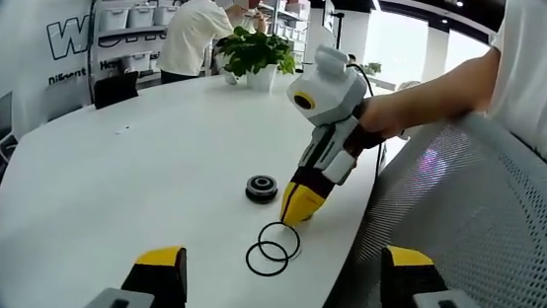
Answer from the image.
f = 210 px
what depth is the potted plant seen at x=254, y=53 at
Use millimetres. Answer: 839 mm
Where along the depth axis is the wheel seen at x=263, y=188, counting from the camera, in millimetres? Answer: 273 mm
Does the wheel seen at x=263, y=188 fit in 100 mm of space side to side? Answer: yes
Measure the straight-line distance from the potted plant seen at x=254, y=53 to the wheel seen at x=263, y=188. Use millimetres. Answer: 766 mm
